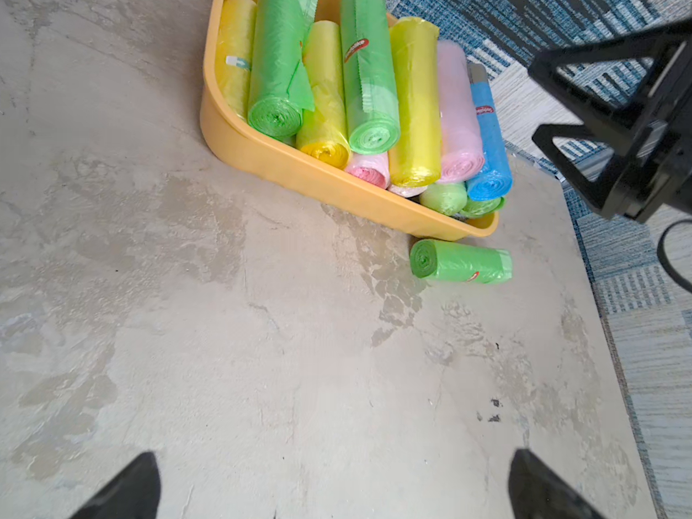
### I'm trying to aim at the yellow roll seen at (323, 132) — tell me the sideways and up/down shift. (Unit: inches) Number only. Count right and down as positive.
[-0.4, -1.4]

### how much do we shift the wrist sideways to center the fingers on the green roll seen at (444, 261)
(Unit: inches) Number only. Use signs: + is right.
4.6

### left or right of the jaws: the pink roll seen at (462, 142)
right

### How far in front of the tool tip does the yellow roll seen at (323, 132) sit along the tool axis, ignoring sideways offset, in inches? Number only.
9.5

